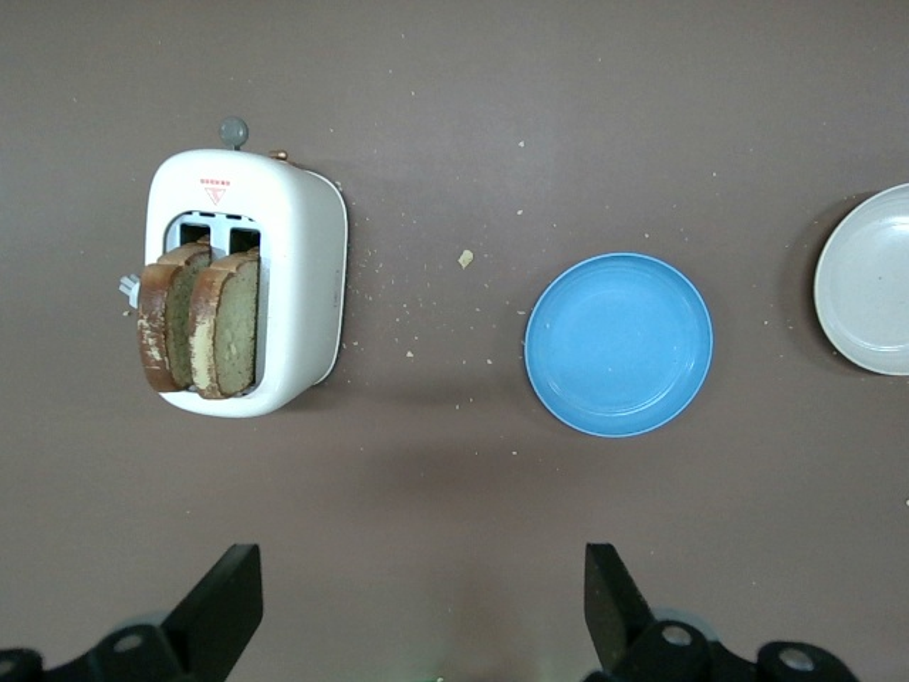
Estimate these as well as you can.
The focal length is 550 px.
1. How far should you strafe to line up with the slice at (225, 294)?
The TCP must translate sideways to align with the slice at (225, 294), by 156 mm left.
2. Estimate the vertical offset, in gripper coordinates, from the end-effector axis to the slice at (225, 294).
The up/down move of the end effector in its own frame that lines it up with the slice at (225, 294) is 79 mm up.
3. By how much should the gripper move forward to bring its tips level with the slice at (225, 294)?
Counting only the direction the gripper points, the slice at (225, 294) is ahead of the jaw tips by 233 mm.
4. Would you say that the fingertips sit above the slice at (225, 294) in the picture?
No.
